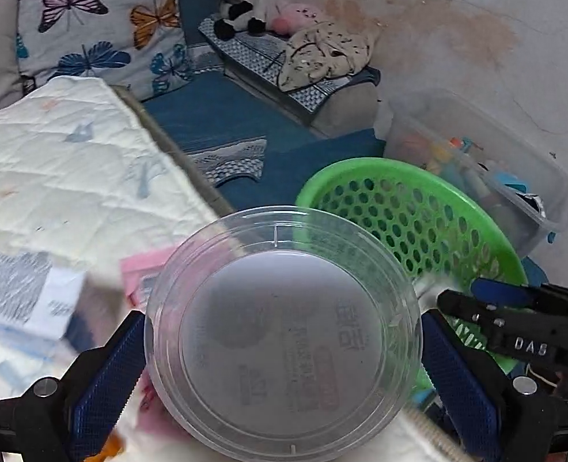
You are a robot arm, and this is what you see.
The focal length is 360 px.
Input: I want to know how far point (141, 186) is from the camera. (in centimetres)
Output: About 31.4 cm from the camera.
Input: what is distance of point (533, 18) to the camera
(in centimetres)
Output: Approximately 57.8 cm.
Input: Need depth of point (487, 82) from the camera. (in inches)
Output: Close to 29.8 in.
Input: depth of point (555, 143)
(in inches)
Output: It's roughly 26.5 in from the lens.
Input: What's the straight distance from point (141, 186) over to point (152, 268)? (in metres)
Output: My estimate is 0.128 m.
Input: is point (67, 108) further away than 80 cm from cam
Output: No
